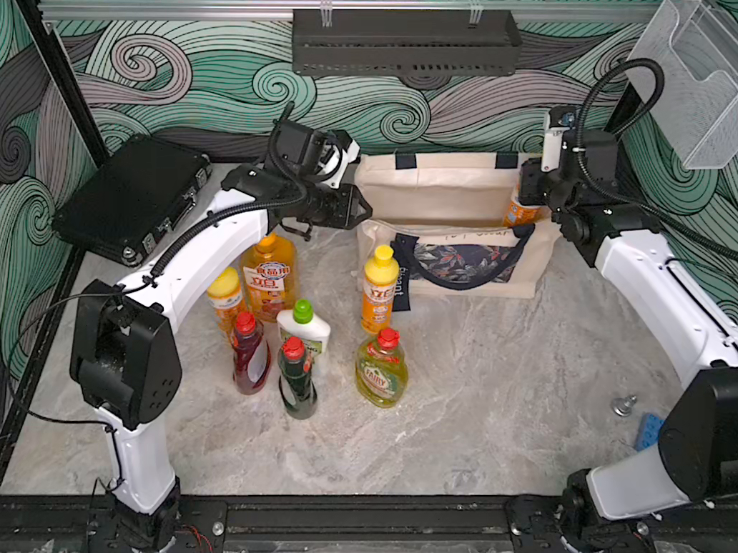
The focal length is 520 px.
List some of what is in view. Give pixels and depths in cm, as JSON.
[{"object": "yellow-green bottle red cap", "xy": [383, 373], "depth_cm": 78.9}, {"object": "small metal bolt", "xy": [622, 406], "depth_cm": 84.8}, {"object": "white bottle green cap", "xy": [301, 321], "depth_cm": 78.5}, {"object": "dark green bottle red cap", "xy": [299, 396], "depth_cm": 77.5}, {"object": "red liquid bottle red cap", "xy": [252, 358], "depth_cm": 79.3}, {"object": "black base rail", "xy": [210, 529], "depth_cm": 74.6}]
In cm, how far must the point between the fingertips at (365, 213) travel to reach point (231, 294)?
24.8
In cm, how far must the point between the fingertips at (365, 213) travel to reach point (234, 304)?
25.5
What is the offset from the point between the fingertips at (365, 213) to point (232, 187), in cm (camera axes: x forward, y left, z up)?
-23.3, 17.5, 3.6
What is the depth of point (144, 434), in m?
0.530
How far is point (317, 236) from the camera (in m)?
1.104
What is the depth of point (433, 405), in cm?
87.0
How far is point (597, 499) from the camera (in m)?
0.635
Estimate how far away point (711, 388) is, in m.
0.422
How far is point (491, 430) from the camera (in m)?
0.844
